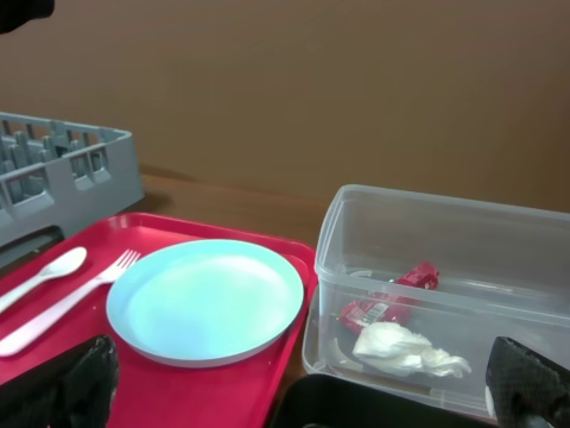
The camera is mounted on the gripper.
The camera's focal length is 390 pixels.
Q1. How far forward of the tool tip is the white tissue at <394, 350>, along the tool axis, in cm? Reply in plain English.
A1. The gripper's remaining advance to be level with the white tissue at <394, 350> is 15.3 cm.

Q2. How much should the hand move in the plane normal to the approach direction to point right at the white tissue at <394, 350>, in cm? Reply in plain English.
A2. To center the white tissue at <394, 350> on the tool axis, the gripper moves 7.0 cm to the right and 14.7 cm down.

